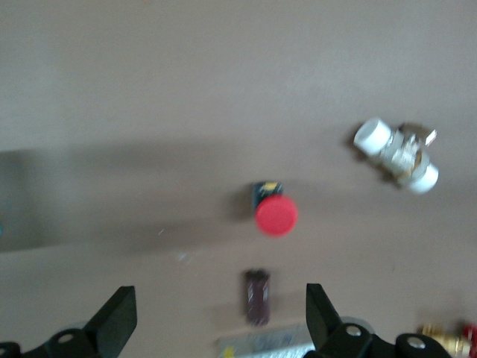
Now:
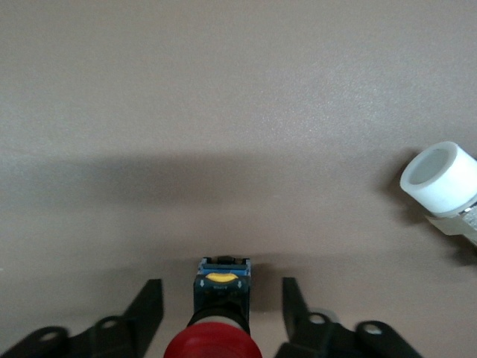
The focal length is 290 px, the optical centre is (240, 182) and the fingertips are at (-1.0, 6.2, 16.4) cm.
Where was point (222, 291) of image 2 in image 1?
[270, 193]
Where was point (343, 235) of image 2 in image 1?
[325, 169]
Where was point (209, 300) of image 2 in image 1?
[264, 197]
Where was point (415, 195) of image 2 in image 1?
[359, 146]
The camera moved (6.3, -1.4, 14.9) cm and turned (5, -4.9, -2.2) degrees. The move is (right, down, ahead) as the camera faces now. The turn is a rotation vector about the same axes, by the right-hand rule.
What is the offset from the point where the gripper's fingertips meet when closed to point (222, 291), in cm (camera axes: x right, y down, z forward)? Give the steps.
Match in image 1: (270, 193)
Lens distortion: small
With the camera's turn undone = (270, 193) rotated by (-5, 4.9, 2.2) degrees = (295, 220)
Disparity in x = 295 − 222 = 73 px
Pixels from centre = 295 − 240 = 55 px
Depth = (focal length × move right − pixels from centre × move ahead) / disparity = (290 × 6.3 − 55 × 14.9) / 73 = (1827 − 819.5) / 73 = 1007.5 / 73 = 13.8 cm
Right of the camera = (x − centre x) × depth / focal length = (222 − 240) × 13.8 / 290 = -0.9 cm
Down from the camera = (y − centre y) × depth / focal length = (291 − 182) × 13.8 / 290 = 5.2 cm
Offset = (right, down, depth) − fingertips = (-0.9, 5.2, 13.8) − (-1.0, 6.2, 16.4) = (0.1, -1.0, -2.6) cm
Between the fingers? maybe
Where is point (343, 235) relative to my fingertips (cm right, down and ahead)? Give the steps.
Match in image 1: (325, 169)
Lens distortion: small
With the camera's turn undone = (325, 169) rotated by (-5, 4.9, 2.2) degrees = (353, 198)
Disparity in y = 198 − 235 = -37 px
Pixels from centre = 198 − 182 = 16 px
Depth = (focal length × move down − pixels from centre × move ahead) / disparity = (290 × (-1.4) − 16 × 14.9) / (-37) = (-406 − 238.4) / (-37) = -644.4 / (-37) = 17.4 cm
Right of the camera = (x − centre x) × depth / focal length = (343 − 240) × 17.4 / 290 = 6.2 cm
Down from the camera = (y − centre y) × depth / focal length = (235 − 182) × 17.4 / 290 = 3.2 cm
Offset = (right, down, depth) − fingertips = (6.2, 3.2, 17.4) − (-1.0, 6.2, 16.4) = (7.2, -3.0, 1.0) cm
Between the fingers? no
